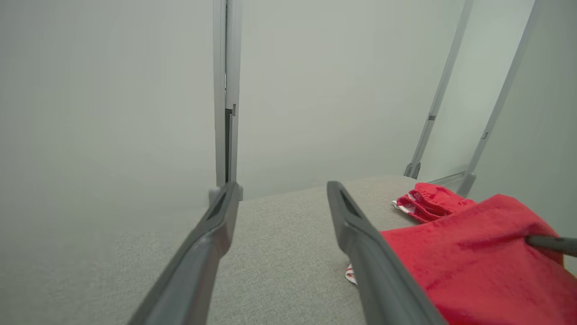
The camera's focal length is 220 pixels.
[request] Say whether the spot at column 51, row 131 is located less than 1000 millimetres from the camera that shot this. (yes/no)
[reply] Yes
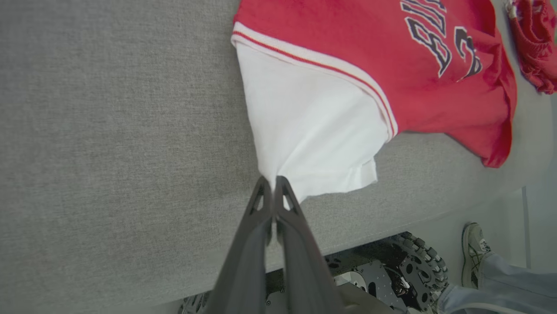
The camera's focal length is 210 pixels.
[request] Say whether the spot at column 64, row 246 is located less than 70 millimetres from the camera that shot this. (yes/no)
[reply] No
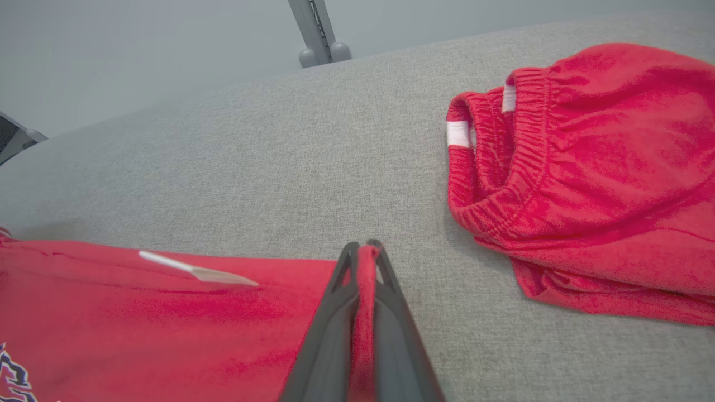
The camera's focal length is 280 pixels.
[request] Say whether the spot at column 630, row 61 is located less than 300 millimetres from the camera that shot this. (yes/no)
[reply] Yes
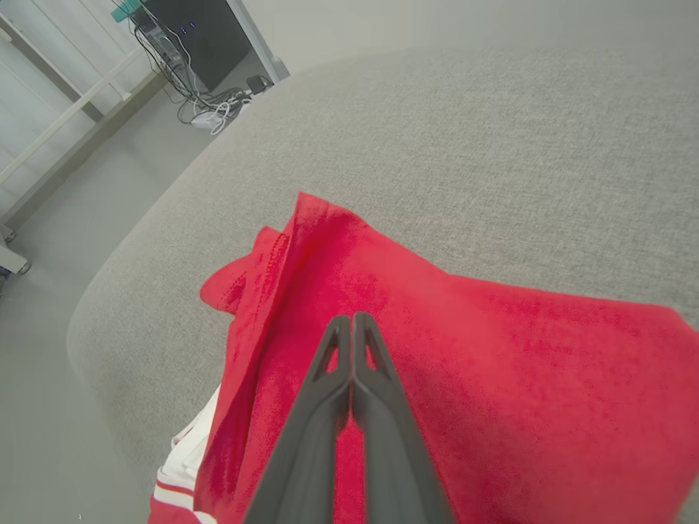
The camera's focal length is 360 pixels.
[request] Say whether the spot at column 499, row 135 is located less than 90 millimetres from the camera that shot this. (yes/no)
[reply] No
